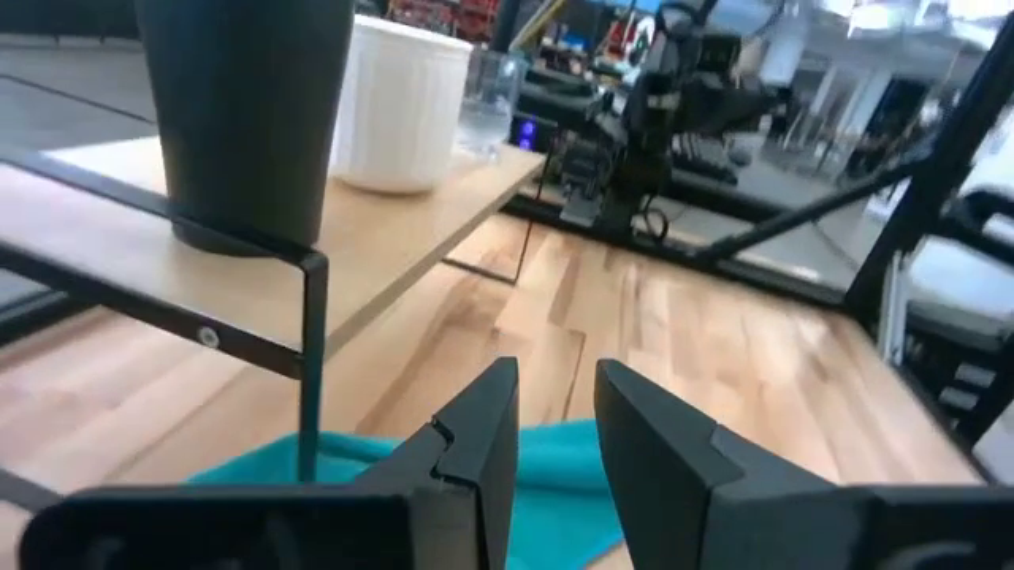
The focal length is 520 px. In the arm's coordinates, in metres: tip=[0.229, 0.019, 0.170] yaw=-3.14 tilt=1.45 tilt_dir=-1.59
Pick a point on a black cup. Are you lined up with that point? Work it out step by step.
Black cup: at (246, 110)
Spot straight below the gripper: below the image
Gap right in the image ≈ -0.114 m
Gap up in the image ≈ 0.106 m
Image right, in the arm's axes = (cos(yaw), sin(yaw)) = (cos(-3.14), sin(-3.14)) = (-1.000, -0.002)
Image up, in the arm's axes = (-sin(yaw), cos(yaw)) = (0.002, -1.000)
Move = gap right × image right + gap up × image up = -0.114 × (-1.000, -0.002) + 0.106 × (0.002, -1.000) = (0.114, -0.106) m
New position = tip + move = (0.229, 0.019) + (0.114, -0.106) = (0.343, -0.087) m
Length of the move = √(0.114² + (-0.106)²) = 0.156 m
Lined up (within 0.02 m)? 0.156 ≥ 0.02, so no
